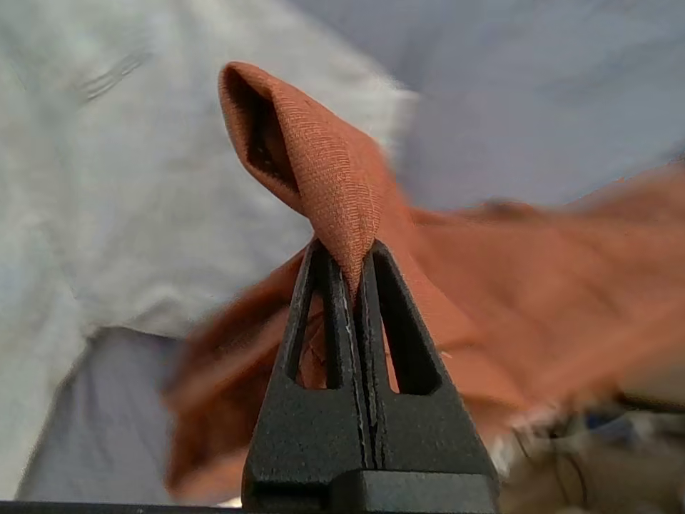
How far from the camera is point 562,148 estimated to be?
626 millimetres

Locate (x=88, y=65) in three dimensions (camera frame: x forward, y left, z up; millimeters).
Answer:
(347, 200, 150)

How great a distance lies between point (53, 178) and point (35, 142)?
0.090 feet

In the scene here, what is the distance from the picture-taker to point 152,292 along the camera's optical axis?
1.145ft

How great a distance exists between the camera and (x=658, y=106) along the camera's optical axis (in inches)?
29.04

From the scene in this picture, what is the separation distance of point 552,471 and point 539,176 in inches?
39.48

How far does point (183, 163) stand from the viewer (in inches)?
14.68

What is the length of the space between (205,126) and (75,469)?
0.291 m

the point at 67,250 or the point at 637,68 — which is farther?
the point at 637,68

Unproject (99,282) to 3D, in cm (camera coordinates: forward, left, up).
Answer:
(32.6, 17.9, -1.9)

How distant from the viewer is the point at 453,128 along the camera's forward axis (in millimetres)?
531

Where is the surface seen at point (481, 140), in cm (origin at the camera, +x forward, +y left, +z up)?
(55.1, -15.9, 13.4)

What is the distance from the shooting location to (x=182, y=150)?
0.374m

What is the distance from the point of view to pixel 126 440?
0.350m

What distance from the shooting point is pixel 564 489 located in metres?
1.279

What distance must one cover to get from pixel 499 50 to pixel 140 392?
1.805ft

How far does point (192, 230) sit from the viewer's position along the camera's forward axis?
1.219ft

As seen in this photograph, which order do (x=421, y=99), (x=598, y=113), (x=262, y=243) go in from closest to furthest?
(x=262, y=243)
(x=421, y=99)
(x=598, y=113)

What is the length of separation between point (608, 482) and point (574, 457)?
0.094 m

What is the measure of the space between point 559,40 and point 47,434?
725 millimetres

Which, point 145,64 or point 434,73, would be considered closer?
point 145,64

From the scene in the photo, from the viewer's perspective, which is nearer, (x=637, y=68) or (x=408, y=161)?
(x=408, y=161)

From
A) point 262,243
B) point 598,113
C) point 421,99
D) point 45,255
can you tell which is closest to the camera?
point 45,255
